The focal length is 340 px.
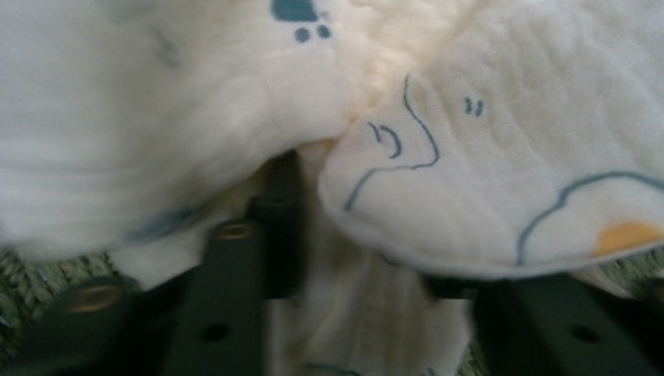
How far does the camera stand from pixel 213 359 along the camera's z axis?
4.7 centimetres

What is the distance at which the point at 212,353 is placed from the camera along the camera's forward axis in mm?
48
